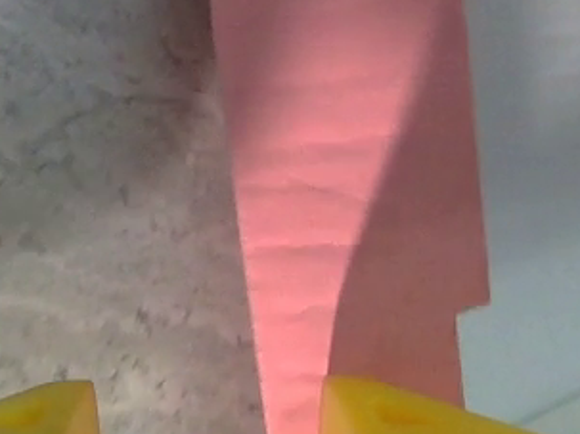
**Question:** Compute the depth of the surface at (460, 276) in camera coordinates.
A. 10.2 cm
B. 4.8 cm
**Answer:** A

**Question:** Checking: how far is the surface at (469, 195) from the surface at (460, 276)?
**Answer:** 1.1 cm

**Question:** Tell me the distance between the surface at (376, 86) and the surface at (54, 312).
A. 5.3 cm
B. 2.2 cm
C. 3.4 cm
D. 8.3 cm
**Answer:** A

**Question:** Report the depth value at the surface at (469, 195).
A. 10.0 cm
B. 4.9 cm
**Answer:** A

